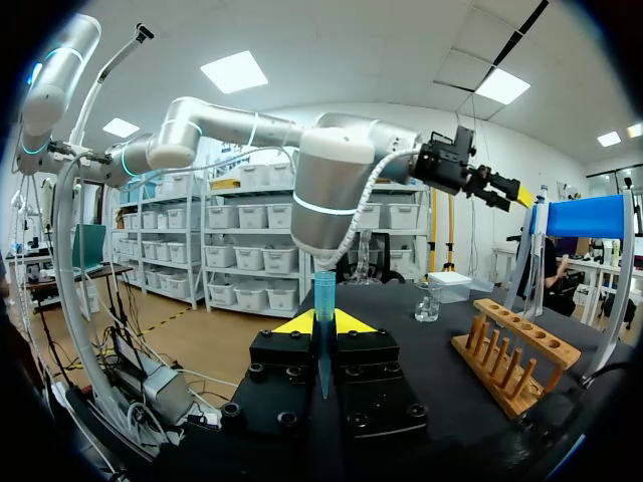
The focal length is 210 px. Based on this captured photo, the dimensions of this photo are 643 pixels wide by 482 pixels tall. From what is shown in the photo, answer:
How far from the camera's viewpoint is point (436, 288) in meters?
0.401

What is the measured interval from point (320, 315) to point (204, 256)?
2.379 metres

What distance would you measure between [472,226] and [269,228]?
239.9 centimetres

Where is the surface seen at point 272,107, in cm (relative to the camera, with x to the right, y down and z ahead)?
(-72.1, -174.1, 247.2)

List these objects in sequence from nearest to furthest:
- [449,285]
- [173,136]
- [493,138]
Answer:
[173,136]
[449,285]
[493,138]

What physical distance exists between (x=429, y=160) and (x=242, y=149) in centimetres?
279.3

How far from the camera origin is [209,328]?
1681 mm

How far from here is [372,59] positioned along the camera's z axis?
152.9 cm

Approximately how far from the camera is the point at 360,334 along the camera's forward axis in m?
0.088

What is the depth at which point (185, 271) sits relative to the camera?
7.804ft

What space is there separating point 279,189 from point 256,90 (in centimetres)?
137.0

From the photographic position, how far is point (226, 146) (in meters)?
2.564

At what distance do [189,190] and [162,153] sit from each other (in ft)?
6.797

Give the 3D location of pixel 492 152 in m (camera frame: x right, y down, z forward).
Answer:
(2.389, -1.183, 2.150)

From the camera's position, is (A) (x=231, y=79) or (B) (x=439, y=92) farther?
(B) (x=439, y=92)

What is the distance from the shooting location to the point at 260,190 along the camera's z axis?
1998 millimetres

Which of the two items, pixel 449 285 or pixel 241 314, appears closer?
pixel 449 285

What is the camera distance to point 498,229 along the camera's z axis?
216.4 centimetres

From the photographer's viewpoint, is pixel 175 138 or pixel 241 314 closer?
pixel 175 138

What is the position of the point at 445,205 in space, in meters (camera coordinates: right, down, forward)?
(1.447, -0.357, 2.248)

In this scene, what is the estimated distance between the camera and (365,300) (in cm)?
59.2

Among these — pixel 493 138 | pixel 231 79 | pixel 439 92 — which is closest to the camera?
pixel 231 79

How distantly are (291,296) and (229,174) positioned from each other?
4.795ft
